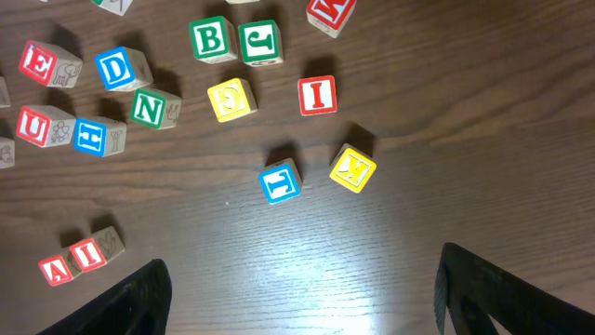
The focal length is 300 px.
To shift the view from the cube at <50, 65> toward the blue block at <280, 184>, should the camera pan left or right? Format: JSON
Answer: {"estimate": "right"}
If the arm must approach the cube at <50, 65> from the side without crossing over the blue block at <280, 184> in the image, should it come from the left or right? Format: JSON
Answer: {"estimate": "left"}
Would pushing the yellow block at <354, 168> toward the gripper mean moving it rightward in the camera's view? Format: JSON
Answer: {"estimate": "no"}
